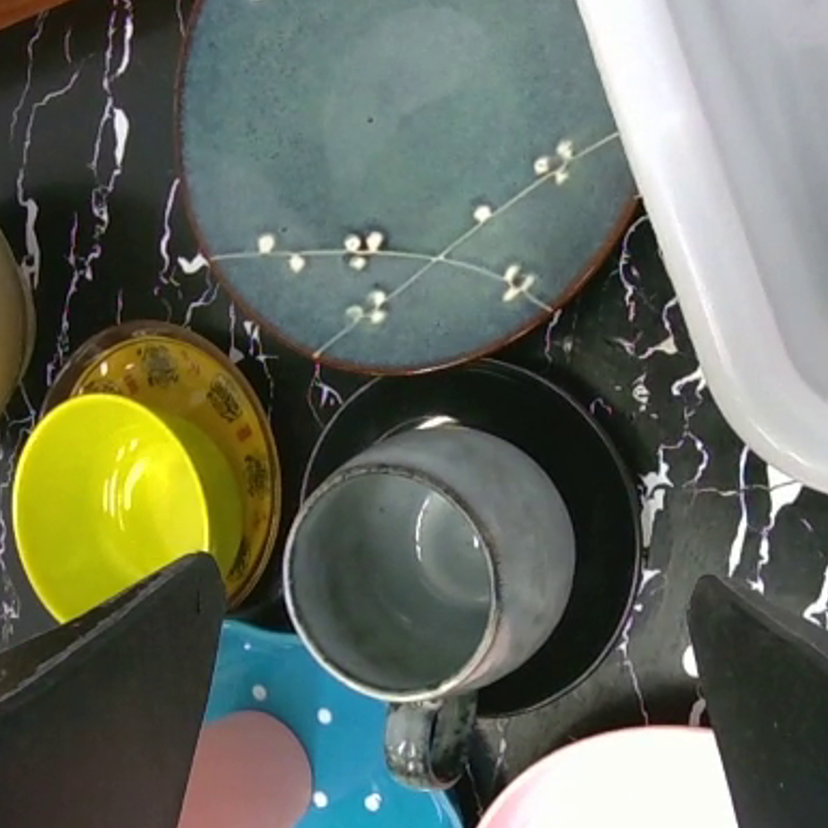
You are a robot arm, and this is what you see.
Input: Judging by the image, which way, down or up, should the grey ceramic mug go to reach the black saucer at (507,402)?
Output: up
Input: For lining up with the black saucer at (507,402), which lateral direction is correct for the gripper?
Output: right
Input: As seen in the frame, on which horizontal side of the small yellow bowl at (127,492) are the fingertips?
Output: right
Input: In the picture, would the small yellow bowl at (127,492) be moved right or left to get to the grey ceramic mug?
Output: right
